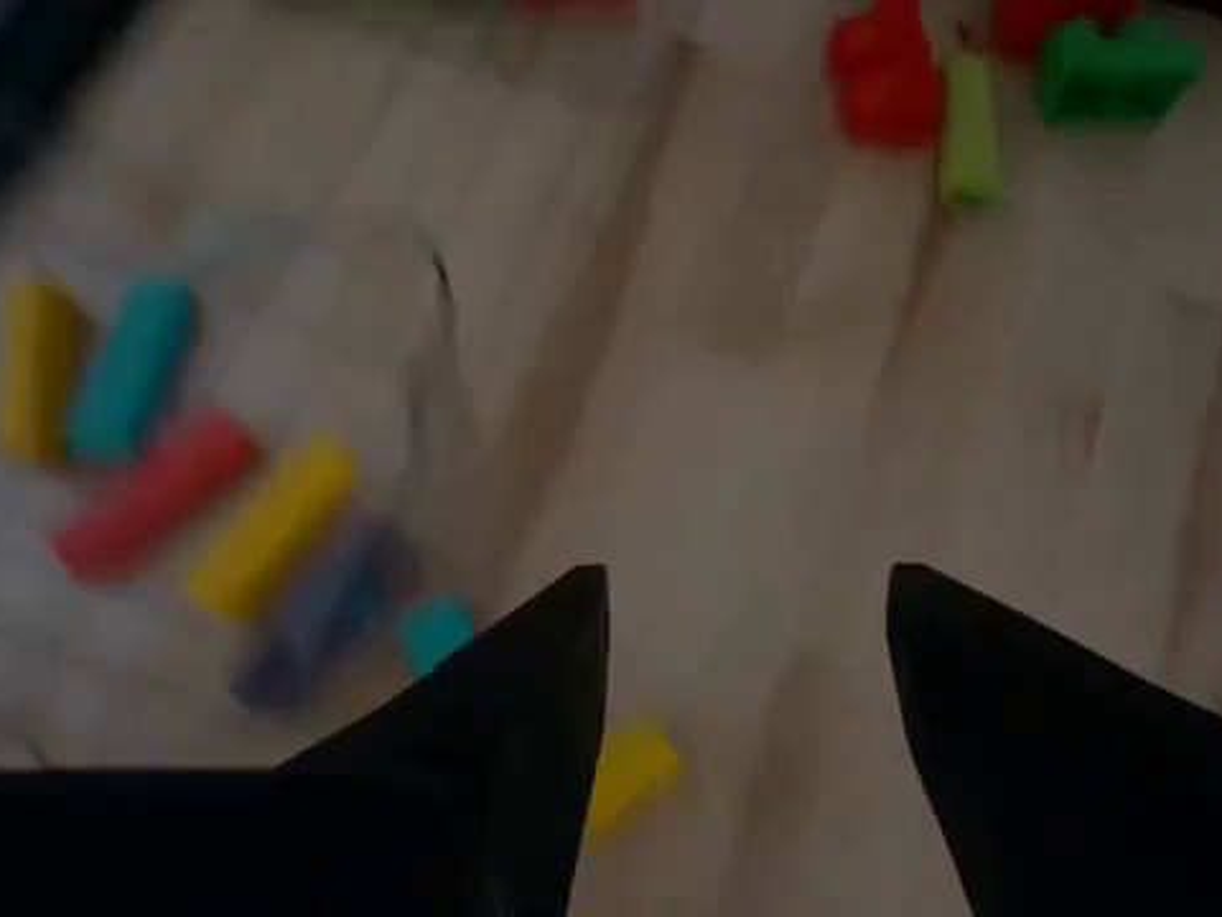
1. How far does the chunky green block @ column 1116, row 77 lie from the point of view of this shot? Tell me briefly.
It's roughly 0.370 m from the lens.
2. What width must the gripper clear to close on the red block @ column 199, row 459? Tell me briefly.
Looks like 0.026 m.
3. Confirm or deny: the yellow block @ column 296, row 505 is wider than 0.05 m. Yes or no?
No.
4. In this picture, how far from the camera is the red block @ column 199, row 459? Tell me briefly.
0.310 m, roughly.
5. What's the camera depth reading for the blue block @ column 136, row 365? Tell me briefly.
0.317 m or so.
